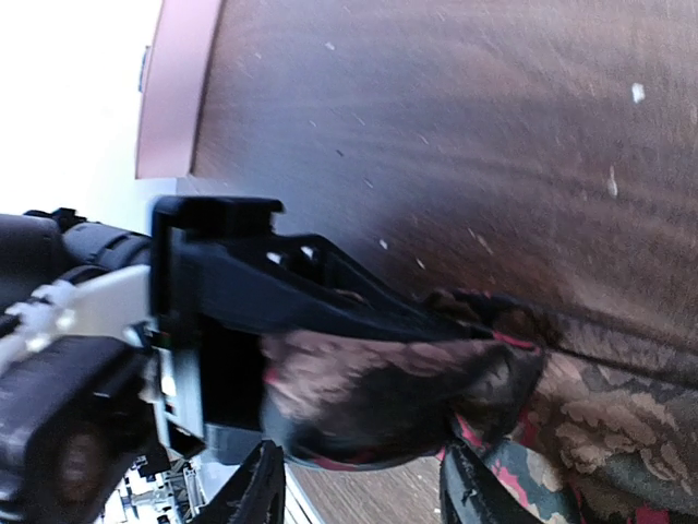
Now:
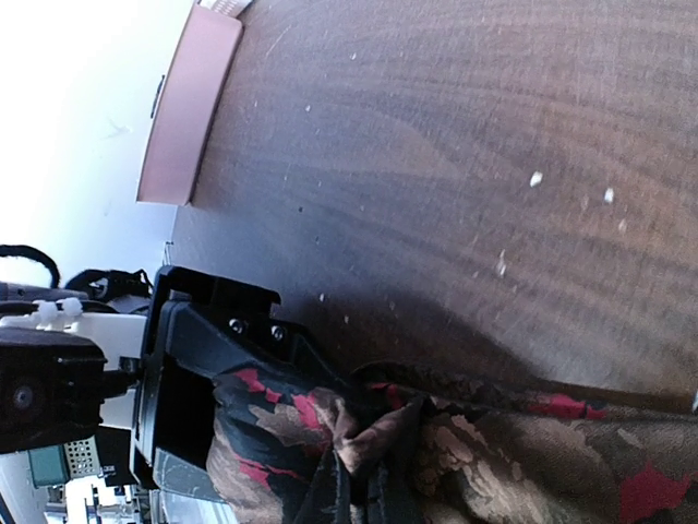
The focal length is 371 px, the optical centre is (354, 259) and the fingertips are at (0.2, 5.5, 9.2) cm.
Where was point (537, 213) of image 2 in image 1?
[645, 129]
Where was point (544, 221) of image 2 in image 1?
[655, 136]
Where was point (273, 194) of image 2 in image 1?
[299, 143]
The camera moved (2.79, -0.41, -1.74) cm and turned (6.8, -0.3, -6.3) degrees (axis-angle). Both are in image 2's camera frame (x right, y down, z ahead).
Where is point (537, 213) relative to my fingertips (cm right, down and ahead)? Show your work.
Same point in image 1: (645, 129)
Lens distortion: too large to triangulate
Estimated depth ≈ 8.9 cm
Right of the camera ≈ 4.8 cm
Down from the camera ≈ -1.2 cm
Offset = (right, down, depth) − fingertips = (4.8, -1.2, 8.9) − (0.2, 5.5, 9.2) = (4.6, -6.7, -0.3) cm
If I closed now, would that point be between the fingertips? no
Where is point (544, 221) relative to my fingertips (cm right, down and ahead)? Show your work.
Same point in image 1: (655, 136)
Lens distortion: too large to triangulate
Estimated depth ≈ 8.6 cm
Right of the camera ≈ 4.9 cm
Down from the camera ≈ -1.0 cm
Offset = (right, down, depth) − fingertips = (4.9, -1.0, 8.6) − (0.2, 5.5, 9.2) = (4.7, -6.5, -0.6) cm
If I closed now, would that point be between the fingertips? no
